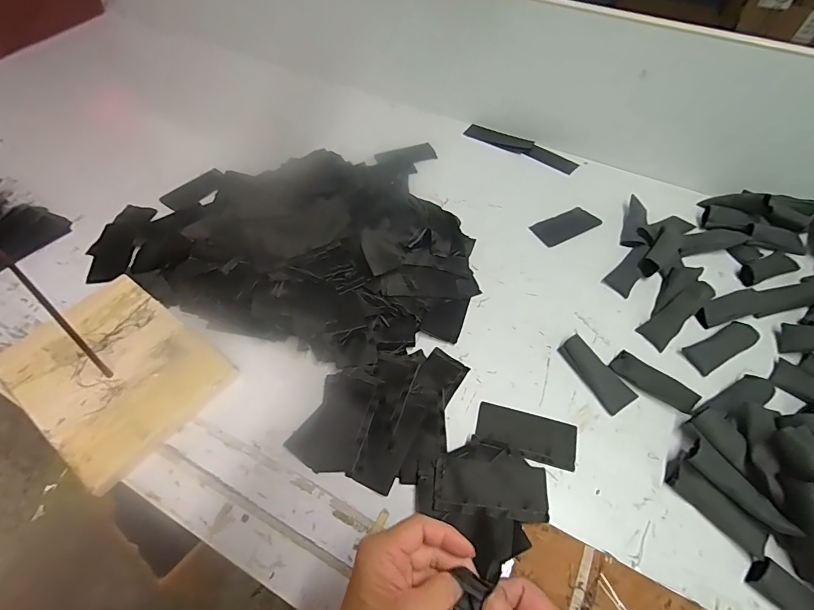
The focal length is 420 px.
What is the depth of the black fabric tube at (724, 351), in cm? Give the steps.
Endpoints: (691, 364), (750, 326)
Real size ≈ 9.5 cm
Size in pixels = √((750 − 691)² + (364 − 326)²) = 70 px
Depth = focal length × real size ÷ size in pixels = 420 × 9.5 ÷ 70 = 57.0 cm
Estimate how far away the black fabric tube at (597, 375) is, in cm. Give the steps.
Endpoints: (562, 343), (625, 407)
Real size ≈ 11.6 cm
Size in pixels = √((625 − 562)² + (407 − 343)²) = 90 px
Depth = focal length × real size ÷ size in pixels = 420 × 11.6 ÷ 90 = 54.1 cm
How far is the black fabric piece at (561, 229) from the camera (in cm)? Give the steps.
Endpoints: (529, 228), (602, 222)
Real size ≈ 12.5 cm
Size in pixels = √((602 − 529)² + (228 − 222)²) = 73 px
Depth = focal length × real size ÷ size in pixels = 420 × 12.5 ÷ 73 = 71.9 cm
